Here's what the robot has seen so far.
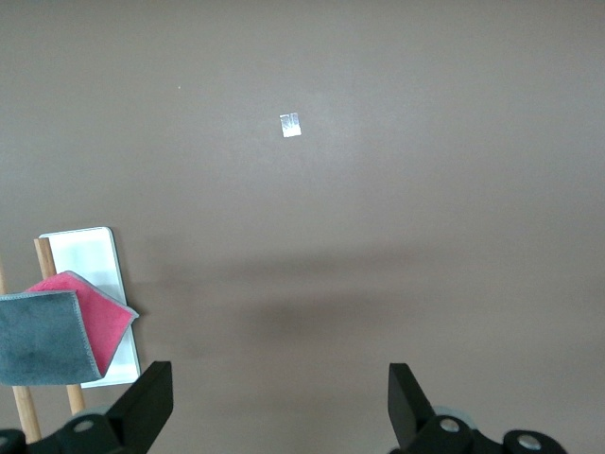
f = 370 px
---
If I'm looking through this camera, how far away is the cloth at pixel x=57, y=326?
In camera coordinates, the cloth at pixel x=57, y=326 has a depth of 42.9 cm.
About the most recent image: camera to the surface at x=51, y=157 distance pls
The estimated depth of the surface at x=51, y=157 from the camera is 52.6 cm.
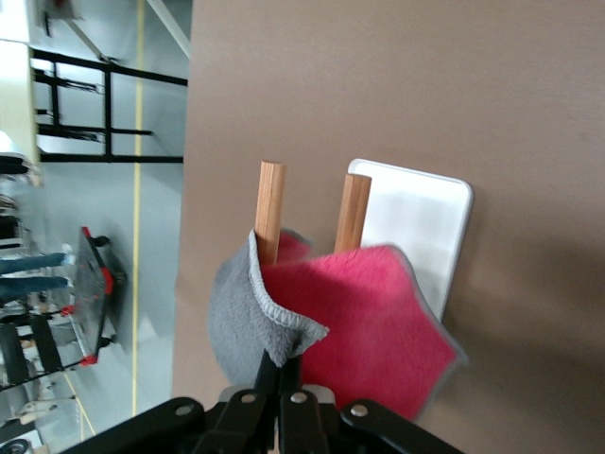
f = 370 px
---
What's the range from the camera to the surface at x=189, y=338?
The range from the camera to the surface at x=189, y=338 is 59.3 cm.
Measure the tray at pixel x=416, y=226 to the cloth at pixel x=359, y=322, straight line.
In the real scene, the tray at pixel x=416, y=226 and the cloth at pixel x=359, y=322 are separated by 13.3 cm, point to point.
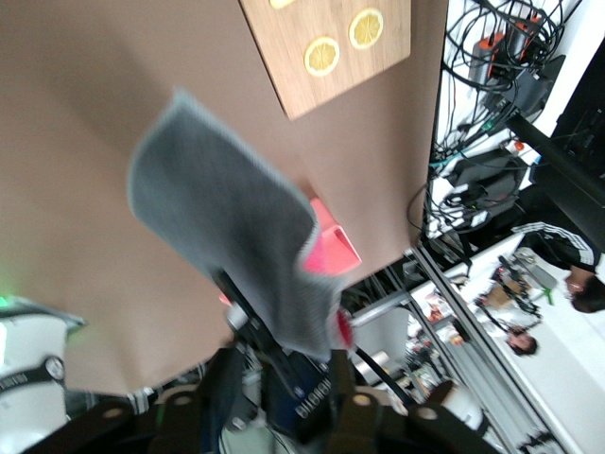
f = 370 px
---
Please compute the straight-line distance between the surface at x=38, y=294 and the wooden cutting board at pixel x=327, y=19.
The distance from the surface at x=38, y=294 to the wooden cutting board at pixel x=327, y=19 is 75.2 cm.
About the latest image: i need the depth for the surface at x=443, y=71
The distance between the lens and the surface at x=443, y=71 is 72.8 cm.
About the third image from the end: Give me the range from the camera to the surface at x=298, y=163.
The range from the camera to the surface at x=298, y=163 is 51.9 cm.
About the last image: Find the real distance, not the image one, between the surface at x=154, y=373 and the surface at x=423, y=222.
In the real scene, the surface at x=154, y=373 and the surface at x=423, y=222 are separated by 111.1 cm, point to point.
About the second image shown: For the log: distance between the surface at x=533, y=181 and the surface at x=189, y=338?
Going straight from the surface at x=533, y=181 to the surface at x=189, y=338 covers 53.4 cm.
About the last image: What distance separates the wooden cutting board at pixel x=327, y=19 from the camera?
The wooden cutting board at pixel x=327, y=19 appears at a camera distance of 52.3 cm.
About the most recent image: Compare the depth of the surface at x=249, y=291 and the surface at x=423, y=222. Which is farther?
Measured from the camera, the farther of the surface at x=249, y=291 and the surface at x=423, y=222 is the surface at x=423, y=222.
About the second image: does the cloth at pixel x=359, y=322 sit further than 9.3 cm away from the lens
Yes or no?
yes
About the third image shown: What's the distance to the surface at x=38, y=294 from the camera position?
The camera sees the surface at x=38, y=294 at a depth of 73.8 cm.
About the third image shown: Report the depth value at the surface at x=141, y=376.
Relative to the camera, the surface at x=141, y=376 sits at a depth of 130.0 cm.
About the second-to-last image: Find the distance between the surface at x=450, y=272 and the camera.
Looking through the camera, the surface at x=450, y=272 is about 27.3 cm away.
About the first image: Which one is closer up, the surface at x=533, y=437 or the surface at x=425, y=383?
Measured from the camera, the closer of the surface at x=533, y=437 and the surface at x=425, y=383 is the surface at x=533, y=437.
